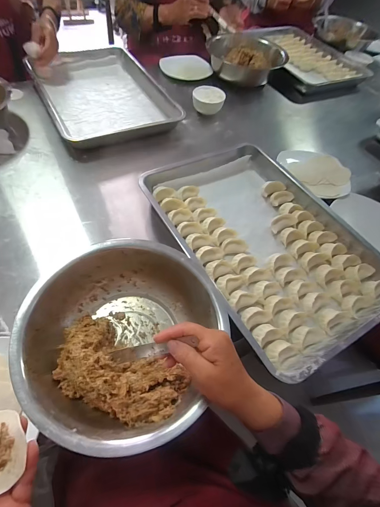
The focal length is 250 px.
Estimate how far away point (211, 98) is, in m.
0.75
